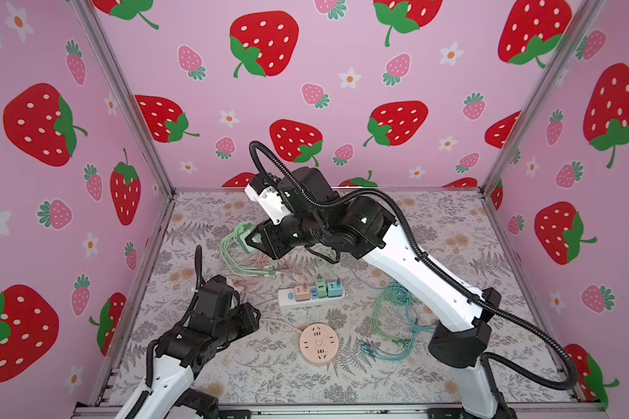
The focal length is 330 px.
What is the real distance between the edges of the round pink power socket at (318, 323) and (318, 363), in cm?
9.6
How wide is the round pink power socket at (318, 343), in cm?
10.1
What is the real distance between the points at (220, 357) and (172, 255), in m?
0.379
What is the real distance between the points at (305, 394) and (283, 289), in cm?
28.9
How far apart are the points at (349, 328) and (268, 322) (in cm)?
22.4
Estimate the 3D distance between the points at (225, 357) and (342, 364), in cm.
30.2
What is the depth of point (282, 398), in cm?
80.3
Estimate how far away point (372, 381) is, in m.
0.824
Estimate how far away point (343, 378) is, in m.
0.830
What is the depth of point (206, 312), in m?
0.613
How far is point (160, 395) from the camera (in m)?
0.494
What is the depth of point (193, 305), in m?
0.630
